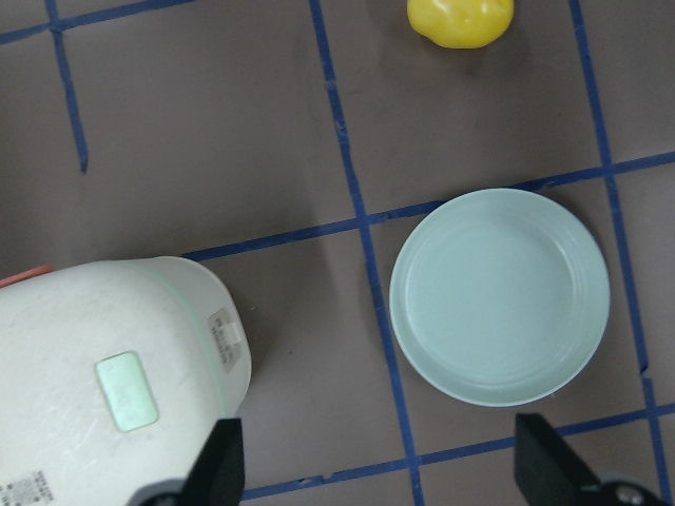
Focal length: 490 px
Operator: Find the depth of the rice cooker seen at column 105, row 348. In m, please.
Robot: 0.284 m.
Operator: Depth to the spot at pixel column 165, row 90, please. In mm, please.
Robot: 460 mm.
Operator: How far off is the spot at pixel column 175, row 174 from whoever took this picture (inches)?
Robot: 18.2 in.
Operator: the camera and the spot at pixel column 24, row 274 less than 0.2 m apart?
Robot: No.
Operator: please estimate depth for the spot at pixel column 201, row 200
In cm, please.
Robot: 46.4 cm.
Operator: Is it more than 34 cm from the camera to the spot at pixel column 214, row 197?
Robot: Yes.
